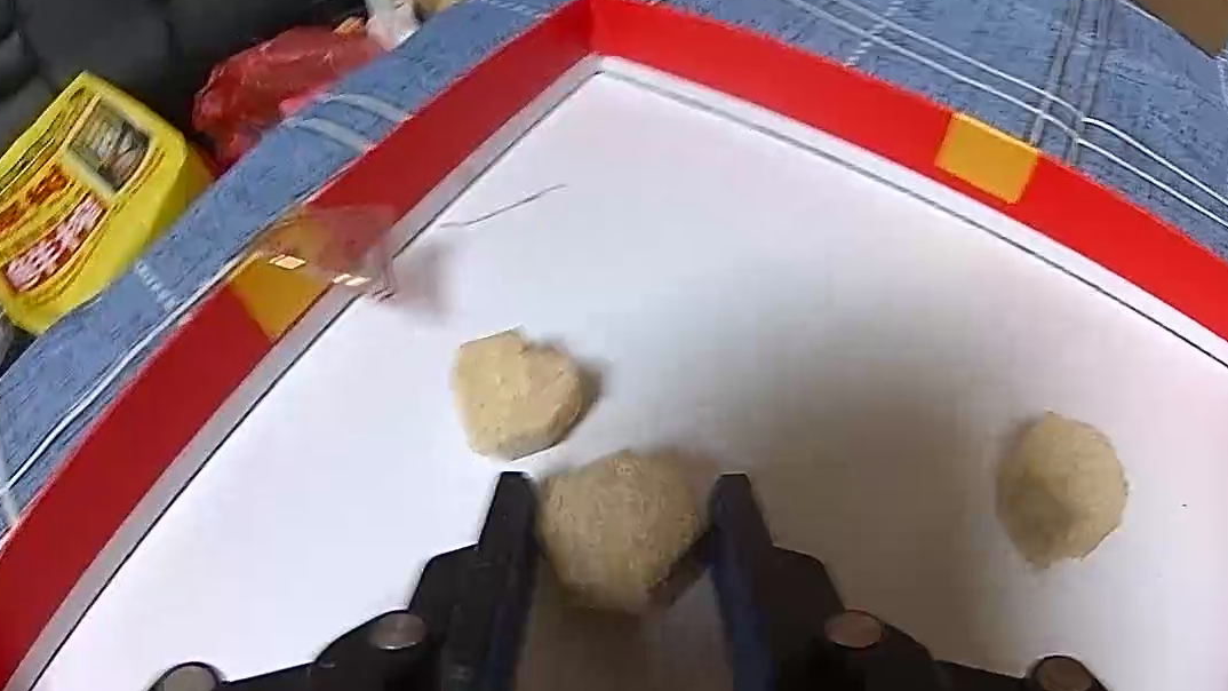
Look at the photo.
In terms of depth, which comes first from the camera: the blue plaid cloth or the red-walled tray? The red-walled tray.
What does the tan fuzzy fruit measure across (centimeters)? Approx. 2.6 centimeters.
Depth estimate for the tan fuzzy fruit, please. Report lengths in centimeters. Approx. 10.8 centimeters.
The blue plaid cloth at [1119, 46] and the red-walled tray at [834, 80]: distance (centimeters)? Approx. 18.4 centimeters.
